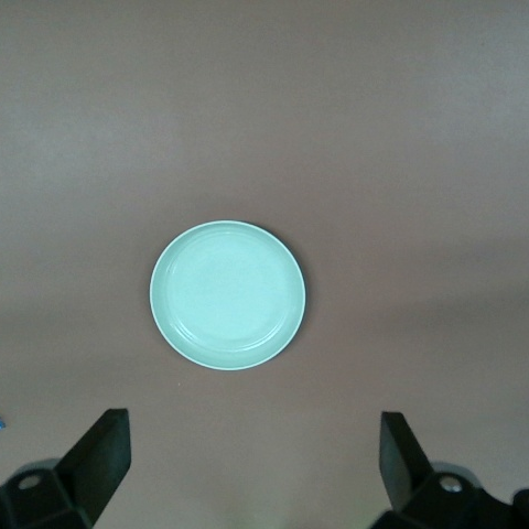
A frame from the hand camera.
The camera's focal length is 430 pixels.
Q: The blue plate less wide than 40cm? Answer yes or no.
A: yes
